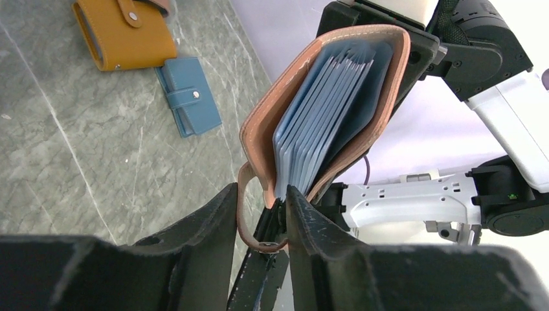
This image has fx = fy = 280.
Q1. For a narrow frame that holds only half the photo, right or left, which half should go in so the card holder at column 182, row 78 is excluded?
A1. right

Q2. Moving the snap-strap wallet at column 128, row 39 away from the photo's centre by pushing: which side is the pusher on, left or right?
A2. right

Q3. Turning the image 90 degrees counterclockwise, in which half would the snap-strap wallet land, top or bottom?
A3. bottom

